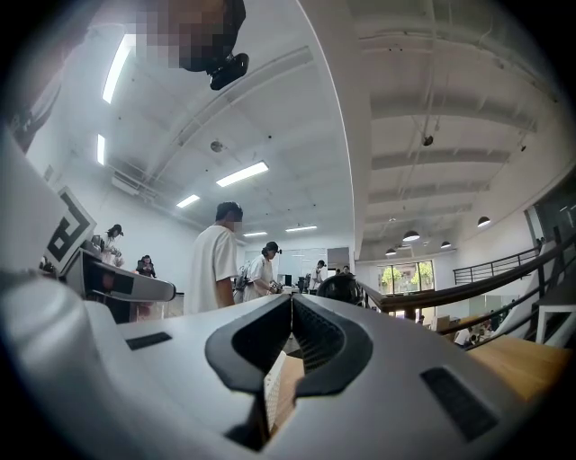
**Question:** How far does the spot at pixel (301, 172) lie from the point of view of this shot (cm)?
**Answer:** 334.1 cm, roughly.

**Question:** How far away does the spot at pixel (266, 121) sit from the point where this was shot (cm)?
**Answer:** Its depth is about 207.9 cm.

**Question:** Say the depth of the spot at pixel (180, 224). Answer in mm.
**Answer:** The camera is 4289 mm from the spot at pixel (180, 224).

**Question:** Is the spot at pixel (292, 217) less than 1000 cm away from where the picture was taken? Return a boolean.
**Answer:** true

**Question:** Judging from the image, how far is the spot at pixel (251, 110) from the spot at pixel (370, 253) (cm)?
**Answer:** About 664.0 cm, straight-line.

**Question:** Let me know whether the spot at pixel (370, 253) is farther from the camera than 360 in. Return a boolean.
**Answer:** false

